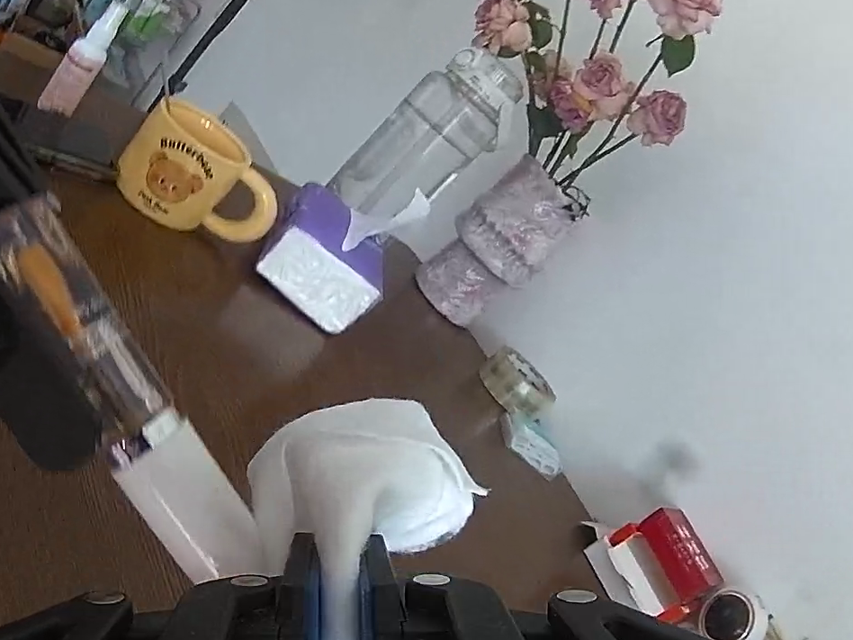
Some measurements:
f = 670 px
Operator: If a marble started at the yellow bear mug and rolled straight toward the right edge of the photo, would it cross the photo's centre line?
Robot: yes
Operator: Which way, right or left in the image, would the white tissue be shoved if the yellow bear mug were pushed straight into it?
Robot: right
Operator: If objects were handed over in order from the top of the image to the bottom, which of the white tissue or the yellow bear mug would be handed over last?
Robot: the white tissue
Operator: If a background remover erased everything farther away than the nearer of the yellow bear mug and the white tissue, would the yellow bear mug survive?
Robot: no
